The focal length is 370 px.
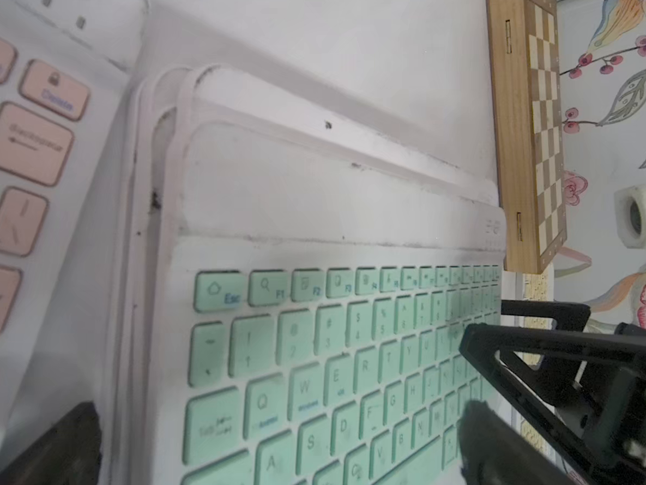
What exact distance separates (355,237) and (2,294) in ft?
0.34

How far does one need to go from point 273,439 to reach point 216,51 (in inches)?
4.60

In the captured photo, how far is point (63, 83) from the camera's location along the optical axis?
0.08m

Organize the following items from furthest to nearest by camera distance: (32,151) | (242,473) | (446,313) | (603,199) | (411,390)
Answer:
(603,199) > (446,313) > (411,390) > (242,473) > (32,151)

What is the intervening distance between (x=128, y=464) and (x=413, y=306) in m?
0.12

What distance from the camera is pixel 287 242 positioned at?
0.354 feet

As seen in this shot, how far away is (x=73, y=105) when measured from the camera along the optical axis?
3.33 inches

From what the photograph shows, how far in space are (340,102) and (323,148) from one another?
0.06 meters

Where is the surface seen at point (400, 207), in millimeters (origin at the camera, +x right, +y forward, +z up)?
(32, 157, 14)

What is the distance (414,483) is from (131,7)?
20.1 centimetres

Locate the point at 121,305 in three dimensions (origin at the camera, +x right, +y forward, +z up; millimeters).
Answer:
(-57, 99, -17)

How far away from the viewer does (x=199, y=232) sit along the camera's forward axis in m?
0.09

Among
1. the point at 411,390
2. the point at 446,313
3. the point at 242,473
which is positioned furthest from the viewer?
the point at 446,313

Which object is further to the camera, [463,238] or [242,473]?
[463,238]

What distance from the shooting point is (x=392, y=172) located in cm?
15.2

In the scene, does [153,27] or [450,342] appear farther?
[450,342]

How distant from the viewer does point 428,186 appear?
0.18 metres

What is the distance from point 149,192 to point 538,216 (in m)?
0.35

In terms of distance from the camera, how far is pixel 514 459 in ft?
0.27

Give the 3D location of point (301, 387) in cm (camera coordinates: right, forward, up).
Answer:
(-0.7, 11.6, -4.2)

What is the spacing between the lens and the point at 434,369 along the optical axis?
0.19 meters

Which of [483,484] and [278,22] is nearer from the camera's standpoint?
[483,484]

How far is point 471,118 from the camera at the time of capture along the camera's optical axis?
300mm
